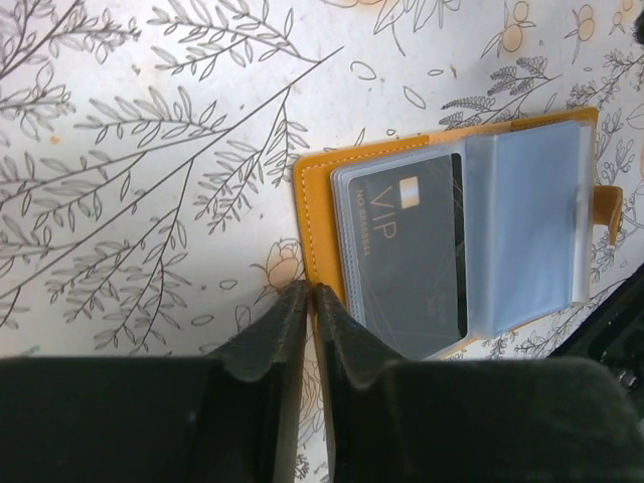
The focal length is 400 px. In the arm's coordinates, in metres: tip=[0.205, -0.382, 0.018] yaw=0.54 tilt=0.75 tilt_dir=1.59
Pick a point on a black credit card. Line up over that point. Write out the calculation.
Black credit card: pixel (406, 208)
Going straight down, the gripper lands at: (305, 289)
Offset right in the picture ~ 0.037 m
Offset up in the picture ~ 0.030 m
Picture right, in the arm's axes = (cos(yaw), sin(yaw)) = (cos(0.54), sin(0.54)) = (0.858, 0.514)
Picture up, in the arm's axes = (-sin(yaw), cos(yaw)) = (-0.514, 0.858)
Move = offset right * picture right + offset up * picture up = 0.037 * (0.858, 0.514) + 0.030 * (-0.514, 0.858) = (0.016, 0.045) m
Goal = tip + move = (0.205, -0.382) + (0.016, 0.045) = (0.221, -0.337) m
Distance to move = sqrt(0.016**2 + 0.045**2) = 0.048 m
Lined up already (within 0.02 m)? 0.048 >= 0.02, so no
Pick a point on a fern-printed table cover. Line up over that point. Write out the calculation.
Fern-printed table cover: pixel (159, 120)
Going straight down, the gripper lands at: (305, 289)
Offset right in the picture ~ -0.049 m
Offset up in the picture ~ 0.061 m
Picture right, in the arm's axes = (cos(yaw), sin(yaw)) = (cos(0.54), sin(0.54)) = (0.858, 0.514)
Picture up, in the arm's axes = (-sin(yaw), cos(yaw)) = (-0.514, 0.858)
Move = offset right * picture right + offset up * picture up = -0.049 * (0.858, 0.514) + 0.061 * (-0.514, 0.858) = (-0.073, 0.027) m
Goal = tip + move = (0.205, -0.382) + (-0.073, 0.027) = (0.132, -0.355) m
Distance to move = sqrt((-0.073)**2 + 0.027**2) = 0.078 m
Lined up already (within 0.02 m)? 0.078 >= 0.02, so no
